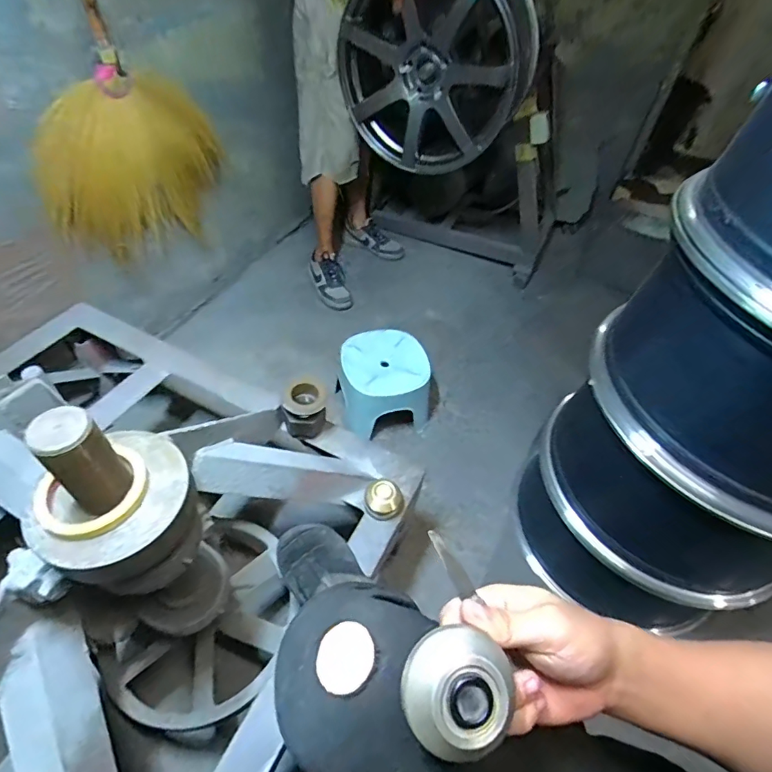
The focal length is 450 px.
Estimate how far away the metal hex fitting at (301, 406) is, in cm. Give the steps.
Edges: (304, 379), (304, 440)
Real size: about 11.7 cm
Apparent size = 440 - 379 = 61 px
Depth = focal length * real size / apparent size = 450 * 11.7 / 61 = 86.3 cm
